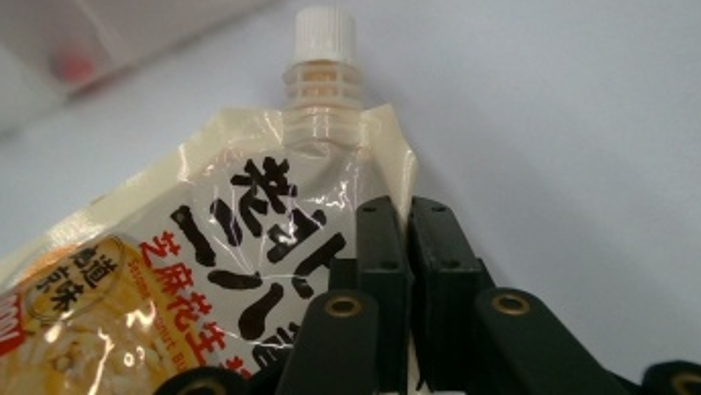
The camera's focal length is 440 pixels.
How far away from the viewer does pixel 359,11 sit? Around 16.4 centimetres
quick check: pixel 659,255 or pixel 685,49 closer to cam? Pixel 659,255
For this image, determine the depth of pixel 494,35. Around 15.5 centimetres
